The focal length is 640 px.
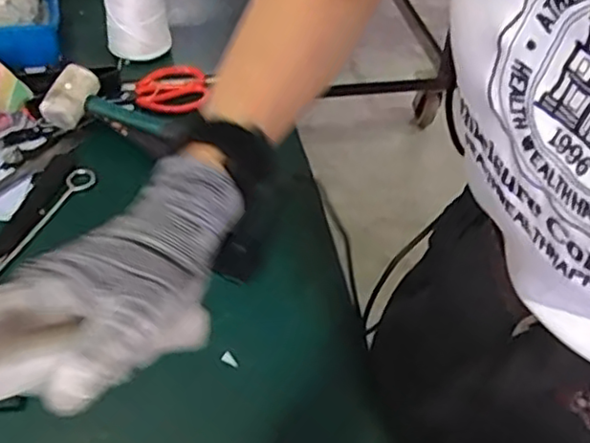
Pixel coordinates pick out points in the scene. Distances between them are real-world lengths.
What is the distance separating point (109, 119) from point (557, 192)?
629 millimetres

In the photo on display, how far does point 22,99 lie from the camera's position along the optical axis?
0.78m

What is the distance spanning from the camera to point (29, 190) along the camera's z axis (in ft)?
2.28

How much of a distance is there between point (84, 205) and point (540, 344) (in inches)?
20.22

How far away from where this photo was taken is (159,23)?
863mm

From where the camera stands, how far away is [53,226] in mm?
665

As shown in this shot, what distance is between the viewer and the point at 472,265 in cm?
40.7

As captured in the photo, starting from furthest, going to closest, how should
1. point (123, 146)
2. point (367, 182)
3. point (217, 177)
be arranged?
point (367, 182) → point (123, 146) → point (217, 177)

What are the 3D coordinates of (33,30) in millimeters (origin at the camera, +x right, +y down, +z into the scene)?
(-350, -255, 852)

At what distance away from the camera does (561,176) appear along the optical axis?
22.7cm

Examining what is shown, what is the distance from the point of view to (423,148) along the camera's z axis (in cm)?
194.2

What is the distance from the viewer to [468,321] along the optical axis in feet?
1.29

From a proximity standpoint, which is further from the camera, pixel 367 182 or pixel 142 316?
pixel 367 182

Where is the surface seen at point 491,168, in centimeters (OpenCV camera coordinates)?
(8.3, -2.2, 27.1)

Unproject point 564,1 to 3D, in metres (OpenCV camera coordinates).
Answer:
(0.086, -0.070, 0.207)

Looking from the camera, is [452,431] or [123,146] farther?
[123,146]

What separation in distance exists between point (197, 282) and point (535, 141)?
0.17m

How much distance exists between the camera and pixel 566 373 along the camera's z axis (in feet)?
1.08

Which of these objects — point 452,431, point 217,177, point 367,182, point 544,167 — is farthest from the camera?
point 367,182

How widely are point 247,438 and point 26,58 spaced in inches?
23.44

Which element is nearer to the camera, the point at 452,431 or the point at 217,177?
the point at 217,177

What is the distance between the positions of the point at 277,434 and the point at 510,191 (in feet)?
1.15

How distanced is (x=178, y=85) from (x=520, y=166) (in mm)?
663
